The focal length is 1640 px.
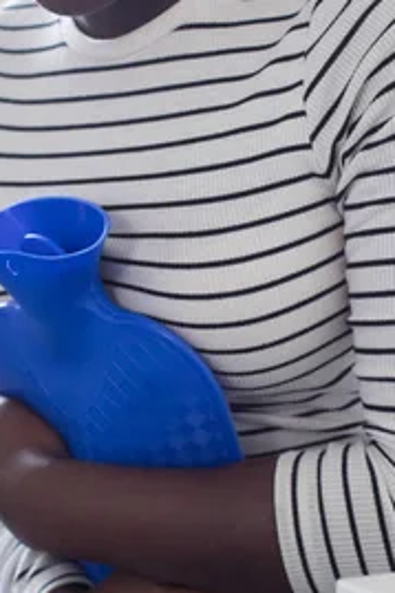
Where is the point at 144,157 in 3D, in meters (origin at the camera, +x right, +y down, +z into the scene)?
(-0.04, -0.09, 1.09)

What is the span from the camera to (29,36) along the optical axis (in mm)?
1215

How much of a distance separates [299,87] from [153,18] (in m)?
0.15

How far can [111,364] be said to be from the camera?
3.37 ft

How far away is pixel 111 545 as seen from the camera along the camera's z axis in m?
1.01

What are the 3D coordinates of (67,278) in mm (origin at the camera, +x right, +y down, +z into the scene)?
(-80, -11, 1009)

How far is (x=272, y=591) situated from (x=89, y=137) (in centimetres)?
34

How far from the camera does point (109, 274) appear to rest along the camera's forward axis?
1.09m

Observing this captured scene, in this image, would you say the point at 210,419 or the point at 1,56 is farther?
the point at 1,56

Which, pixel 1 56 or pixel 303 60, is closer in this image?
pixel 303 60

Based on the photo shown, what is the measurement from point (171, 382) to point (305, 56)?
0.22m

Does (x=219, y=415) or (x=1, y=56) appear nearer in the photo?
(x=219, y=415)

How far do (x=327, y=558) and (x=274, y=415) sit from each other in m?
0.13

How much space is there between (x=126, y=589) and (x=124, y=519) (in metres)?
0.05

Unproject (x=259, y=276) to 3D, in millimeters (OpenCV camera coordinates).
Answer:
(38, -12, 1023)

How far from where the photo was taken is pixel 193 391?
1008mm

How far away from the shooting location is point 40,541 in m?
1.04

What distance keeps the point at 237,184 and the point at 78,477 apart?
209 mm

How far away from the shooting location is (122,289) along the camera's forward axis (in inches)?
42.8

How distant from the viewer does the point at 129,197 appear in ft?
3.58

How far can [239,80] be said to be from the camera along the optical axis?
3.49 ft
